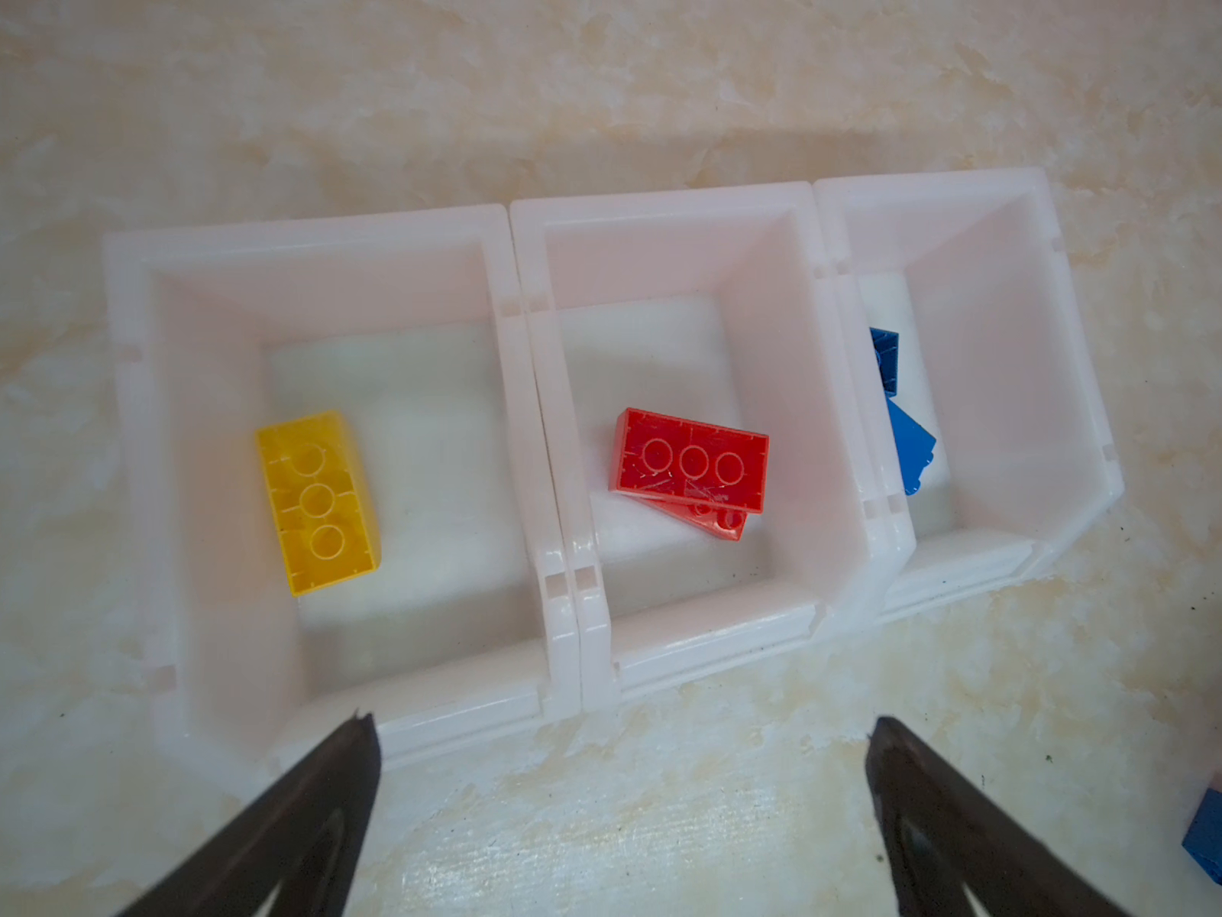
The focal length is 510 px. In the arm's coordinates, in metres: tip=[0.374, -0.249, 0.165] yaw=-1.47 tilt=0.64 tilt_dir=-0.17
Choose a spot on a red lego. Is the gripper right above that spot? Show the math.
Red lego: pixel (680, 460)
Going straight down, the gripper lands at: (570, 649)
Offset right in the image ≈ 0.048 m
Offset up in the image ≈ 0.064 m
Image right, in the arm's axes = (cos(yaw), sin(yaw)) = (cos(-1.47), sin(-1.47)) = (0.101, -0.995)
Image up, in the arm's axes = (-sin(yaw), cos(yaw)) = (0.995, 0.101)
Move = offset right × image right + offset up × image up = 0.048 × (0.101, -0.995) + 0.064 × (0.995, 0.101) = (0.069, -0.041) m
New position = tip + move = (0.374, -0.249) + (0.069, -0.041) = (0.443, -0.290) m
Distance to move = √(0.069² + (-0.041)²) = 0.080 m
Lined up (within 0.02 m)? 0.080 ≥ 0.02, so no
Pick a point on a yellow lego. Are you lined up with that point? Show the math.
Yellow lego: pixel (308, 456)
Going straight down, the gripper lands at: (570, 649)
Offset right in the image ≈ -0.101 m
Offset up in the image ≈ 0.064 m
Image right, in the arm's axes = (cos(yaw), sin(yaw)) = (cos(-1.47), sin(-1.47)) = (0.101, -0.995)
Image up, in the arm's axes = (-sin(yaw), cos(yaw)) = (0.995, 0.101)
Move = offset right × image right + offset up × image up = -0.101 × (0.101, -0.995) + 0.064 × (0.995, 0.101) = (0.053, 0.107) m
New position = tip + move = (0.374, -0.249) + (0.053, 0.107) = (0.427, -0.142) m
Distance to move = √(0.053² + 0.107²) = 0.119 m
Lined up (within 0.02 m)? 0.119 ≥ 0.02, so no
